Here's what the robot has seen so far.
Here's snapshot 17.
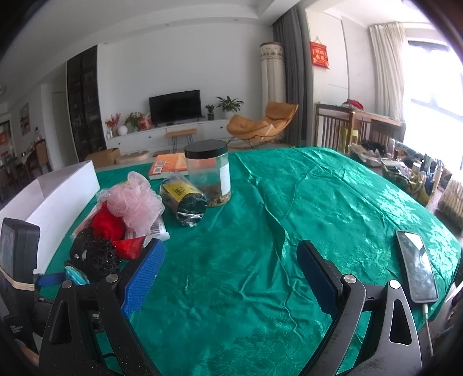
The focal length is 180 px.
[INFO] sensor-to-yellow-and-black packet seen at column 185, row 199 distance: 0.3 m
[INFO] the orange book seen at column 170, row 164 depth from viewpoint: 0.5 m
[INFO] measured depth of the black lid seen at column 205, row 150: 0.3 m
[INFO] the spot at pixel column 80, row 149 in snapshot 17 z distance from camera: 2.4 m
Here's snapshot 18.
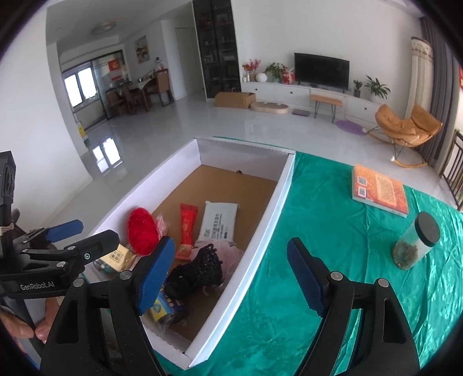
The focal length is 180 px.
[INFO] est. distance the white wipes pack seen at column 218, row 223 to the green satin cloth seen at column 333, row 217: 0.3 m
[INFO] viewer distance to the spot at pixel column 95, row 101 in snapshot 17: 2.1 m
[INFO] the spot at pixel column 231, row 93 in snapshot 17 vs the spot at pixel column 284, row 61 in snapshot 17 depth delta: 0.5 m
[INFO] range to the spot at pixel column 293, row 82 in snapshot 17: 2.1 m
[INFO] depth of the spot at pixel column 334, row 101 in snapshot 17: 2.0 m
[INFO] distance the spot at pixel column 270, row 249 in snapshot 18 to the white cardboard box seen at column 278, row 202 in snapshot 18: 0.1 m
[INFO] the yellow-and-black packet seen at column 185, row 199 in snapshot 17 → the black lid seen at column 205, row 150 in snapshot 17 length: 0.1 m
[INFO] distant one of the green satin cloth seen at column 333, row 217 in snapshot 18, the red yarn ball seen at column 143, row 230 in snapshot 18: The green satin cloth
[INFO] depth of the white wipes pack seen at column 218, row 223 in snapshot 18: 0.4 m
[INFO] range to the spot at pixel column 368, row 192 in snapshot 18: 0.4 m
